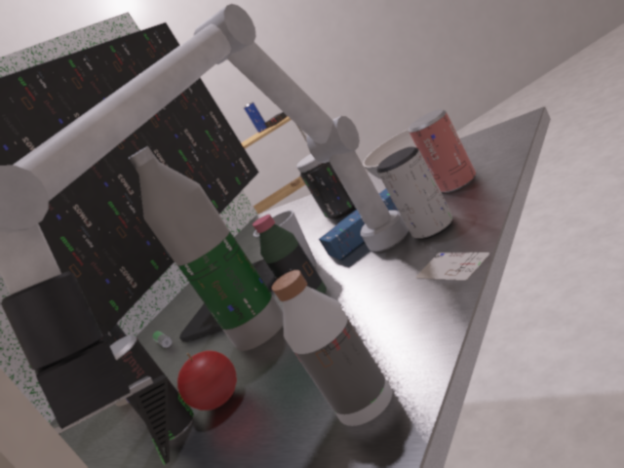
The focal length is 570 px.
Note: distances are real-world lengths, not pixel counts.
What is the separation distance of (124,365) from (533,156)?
685 mm

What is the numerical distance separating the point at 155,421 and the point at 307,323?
0.514 feet

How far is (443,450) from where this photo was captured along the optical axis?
49.2cm

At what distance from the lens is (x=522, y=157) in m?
0.90

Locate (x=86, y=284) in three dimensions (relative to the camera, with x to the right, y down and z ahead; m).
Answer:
(-0.302, 0.067, 0.767)

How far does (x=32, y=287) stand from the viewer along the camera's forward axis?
1.468 ft

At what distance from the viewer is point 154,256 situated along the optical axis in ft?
2.92

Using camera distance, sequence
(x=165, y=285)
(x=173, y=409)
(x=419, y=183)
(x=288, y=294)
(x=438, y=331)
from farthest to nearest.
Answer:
(x=165, y=285), (x=419, y=183), (x=173, y=409), (x=438, y=331), (x=288, y=294)

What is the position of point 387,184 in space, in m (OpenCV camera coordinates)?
(0.107, -0.069, 0.809)

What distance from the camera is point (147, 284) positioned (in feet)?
2.82

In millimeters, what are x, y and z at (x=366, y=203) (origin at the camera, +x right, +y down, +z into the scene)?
(81, -46, 856)

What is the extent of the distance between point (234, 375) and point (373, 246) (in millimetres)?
294

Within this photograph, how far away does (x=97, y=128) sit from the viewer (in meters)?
0.53

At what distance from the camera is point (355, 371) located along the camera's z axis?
0.53 metres

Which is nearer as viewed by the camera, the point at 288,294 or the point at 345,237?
the point at 288,294

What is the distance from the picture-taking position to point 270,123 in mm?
2519

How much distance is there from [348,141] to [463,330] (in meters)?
0.34

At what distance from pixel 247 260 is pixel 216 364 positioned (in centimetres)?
16.7

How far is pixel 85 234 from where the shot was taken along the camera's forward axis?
793 millimetres

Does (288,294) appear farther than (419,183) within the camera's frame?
No

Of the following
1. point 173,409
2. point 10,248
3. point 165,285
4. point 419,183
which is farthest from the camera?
point 165,285

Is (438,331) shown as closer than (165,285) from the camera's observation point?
Yes

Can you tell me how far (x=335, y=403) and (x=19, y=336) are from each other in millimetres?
281
